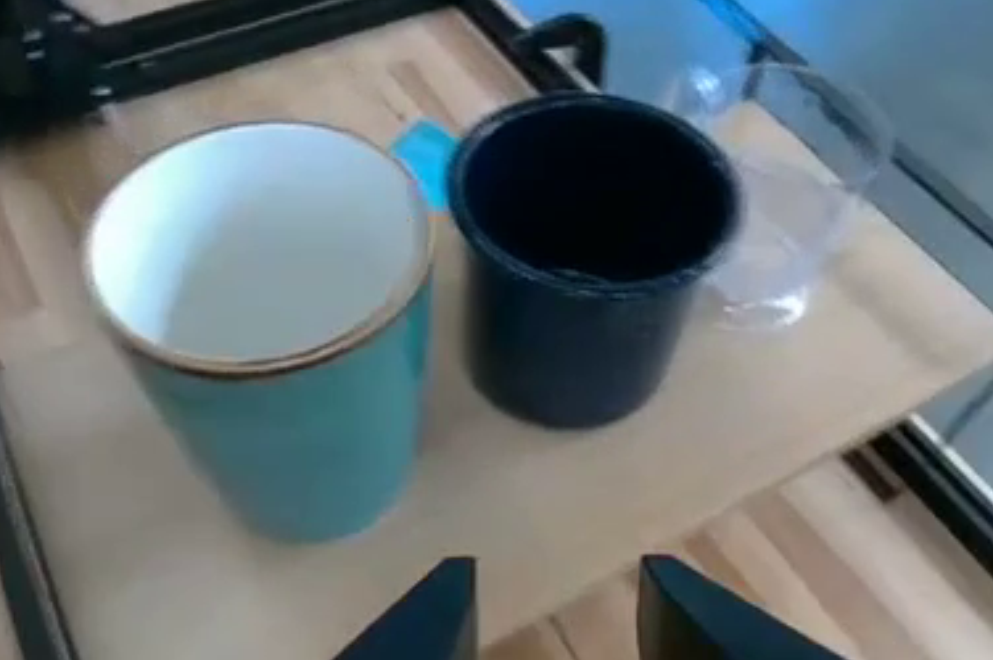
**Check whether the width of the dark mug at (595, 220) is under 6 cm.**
No

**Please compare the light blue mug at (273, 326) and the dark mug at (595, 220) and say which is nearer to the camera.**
The light blue mug

